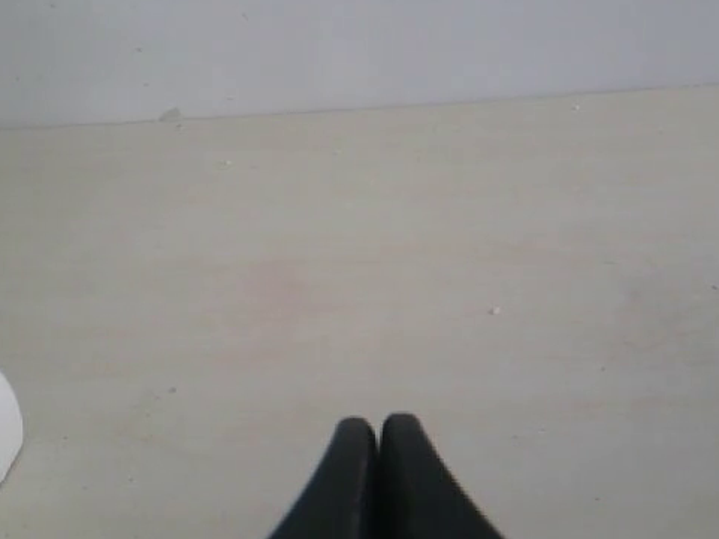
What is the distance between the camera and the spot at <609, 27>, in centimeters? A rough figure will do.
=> About 61 cm from the camera.
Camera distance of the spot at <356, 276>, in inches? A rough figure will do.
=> Approximately 18 in.
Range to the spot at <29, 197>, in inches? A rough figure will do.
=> I'd estimate 23 in.
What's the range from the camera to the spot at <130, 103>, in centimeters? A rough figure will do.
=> It's 69 cm away.
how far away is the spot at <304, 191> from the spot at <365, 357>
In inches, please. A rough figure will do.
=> Roughly 8 in in a straight line.
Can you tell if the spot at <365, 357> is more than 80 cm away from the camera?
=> No.
